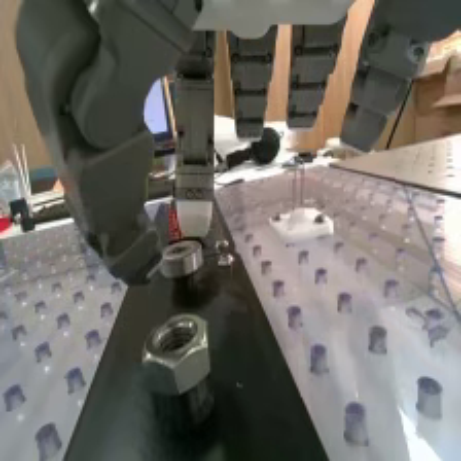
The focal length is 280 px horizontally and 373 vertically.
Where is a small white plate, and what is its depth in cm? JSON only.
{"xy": [295, 225], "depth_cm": 20.5}
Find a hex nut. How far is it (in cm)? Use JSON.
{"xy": [178, 371], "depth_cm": 7.5}
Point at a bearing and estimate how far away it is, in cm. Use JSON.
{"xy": [184, 260], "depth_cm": 14.1}
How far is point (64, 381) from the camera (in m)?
0.118
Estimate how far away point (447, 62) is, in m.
2.469
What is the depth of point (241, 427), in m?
0.078
